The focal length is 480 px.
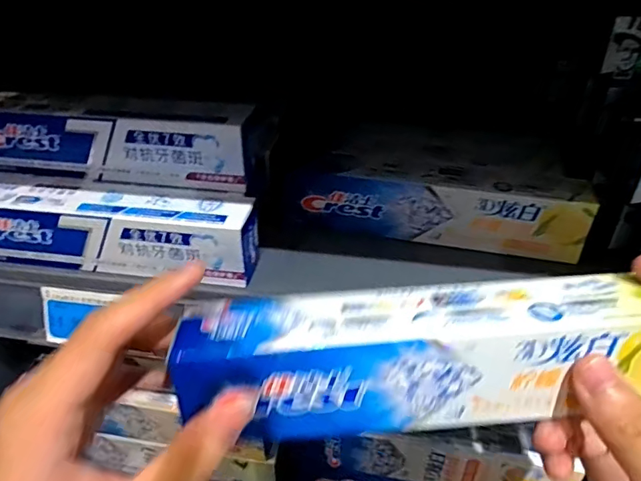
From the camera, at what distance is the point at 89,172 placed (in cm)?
33.6

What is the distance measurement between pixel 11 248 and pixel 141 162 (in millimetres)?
113

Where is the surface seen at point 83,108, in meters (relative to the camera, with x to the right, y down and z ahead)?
(-0.161, -0.089, 0.318)

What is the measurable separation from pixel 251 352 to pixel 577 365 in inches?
5.20

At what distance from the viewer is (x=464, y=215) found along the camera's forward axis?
343mm

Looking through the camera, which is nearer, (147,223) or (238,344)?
(238,344)

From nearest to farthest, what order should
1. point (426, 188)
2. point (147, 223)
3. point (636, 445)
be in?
point (636, 445)
point (147, 223)
point (426, 188)

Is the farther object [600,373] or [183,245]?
[183,245]

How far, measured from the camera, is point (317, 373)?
0.196m

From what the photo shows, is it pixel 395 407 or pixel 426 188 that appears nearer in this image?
pixel 395 407

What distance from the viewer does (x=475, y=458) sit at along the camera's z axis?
367 millimetres

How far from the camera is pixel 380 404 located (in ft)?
0.670

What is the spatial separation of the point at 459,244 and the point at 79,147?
11.05 inches

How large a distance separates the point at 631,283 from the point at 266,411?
0.561 ft

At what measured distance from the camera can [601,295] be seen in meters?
0.213

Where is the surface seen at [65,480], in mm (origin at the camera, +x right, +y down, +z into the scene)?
(-96, 90, 176)

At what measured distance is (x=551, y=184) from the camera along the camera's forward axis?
34.0cm

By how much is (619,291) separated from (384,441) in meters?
0.221

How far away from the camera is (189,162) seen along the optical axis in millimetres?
319

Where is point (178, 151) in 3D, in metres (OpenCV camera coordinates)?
(-0.095, -0.059, 0.316)

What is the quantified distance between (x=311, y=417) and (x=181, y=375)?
5.8cm

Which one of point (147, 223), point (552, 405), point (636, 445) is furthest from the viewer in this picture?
point (147, 223)

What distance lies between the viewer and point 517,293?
0.219m
